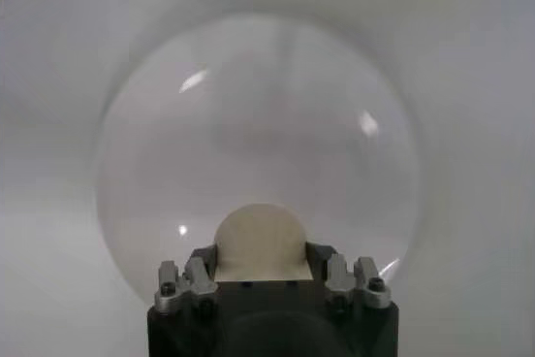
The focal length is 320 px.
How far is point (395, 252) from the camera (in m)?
0.331
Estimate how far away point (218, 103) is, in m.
0.322
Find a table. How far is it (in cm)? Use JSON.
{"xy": [40, 195], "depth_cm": 32.2}
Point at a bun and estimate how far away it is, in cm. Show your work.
Location: (260, 240)
Edge pixels: (216, 243), (306, 242)
Apparent size = sqrt((306 - 216)**2 + (243 - 242)**2) = 90 px
Physical size ~ 6.5 cm
Depth = focal length * physical size / apparent size = 320 * 6.5 / 90 = 23.1 cm
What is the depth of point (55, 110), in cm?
32.1
